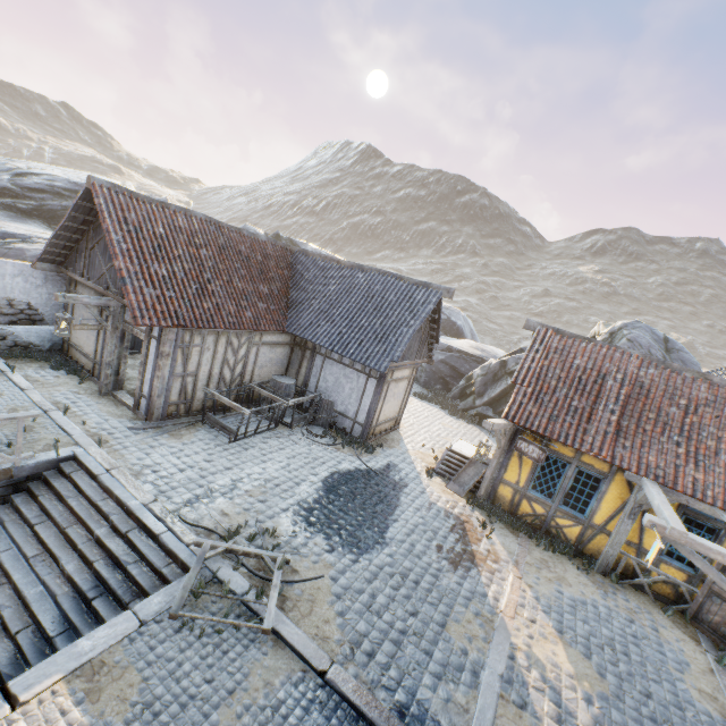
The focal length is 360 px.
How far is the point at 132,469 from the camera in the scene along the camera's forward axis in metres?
8.28

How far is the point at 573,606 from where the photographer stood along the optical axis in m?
8.17

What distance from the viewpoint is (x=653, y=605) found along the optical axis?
906 centimetres

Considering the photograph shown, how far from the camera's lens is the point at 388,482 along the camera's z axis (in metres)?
11.0

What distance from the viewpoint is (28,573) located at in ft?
21.3

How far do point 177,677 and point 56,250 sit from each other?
40.0ft

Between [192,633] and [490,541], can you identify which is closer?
[192,633]

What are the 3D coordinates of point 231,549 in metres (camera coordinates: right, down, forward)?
(-2.43, 3.47, 6.74)

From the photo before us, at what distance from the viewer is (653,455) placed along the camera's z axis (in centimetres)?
930

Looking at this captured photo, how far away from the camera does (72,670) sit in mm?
4480

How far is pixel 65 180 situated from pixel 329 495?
27252 mm

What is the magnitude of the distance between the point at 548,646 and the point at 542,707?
136 cm

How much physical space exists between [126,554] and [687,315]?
330ft

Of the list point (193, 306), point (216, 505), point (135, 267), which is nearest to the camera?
point (216, 505)

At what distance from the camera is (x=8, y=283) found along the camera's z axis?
37.7 feet

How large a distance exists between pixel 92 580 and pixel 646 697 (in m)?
10.0

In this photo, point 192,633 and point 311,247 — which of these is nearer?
point 192,633

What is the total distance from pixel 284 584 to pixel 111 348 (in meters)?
8.55

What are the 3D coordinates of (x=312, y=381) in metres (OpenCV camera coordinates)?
(-1.96, 0.73, 14.06)

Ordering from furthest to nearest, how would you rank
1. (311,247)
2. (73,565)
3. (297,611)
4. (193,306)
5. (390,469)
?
(311,247) → (390,469) → (193,306) → (73,565) → (297,611)

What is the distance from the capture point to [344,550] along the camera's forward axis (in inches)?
306

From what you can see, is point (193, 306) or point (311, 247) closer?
point (193, 306)

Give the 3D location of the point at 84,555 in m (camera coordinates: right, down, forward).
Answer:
(-5.06, 3.50, 6.60)
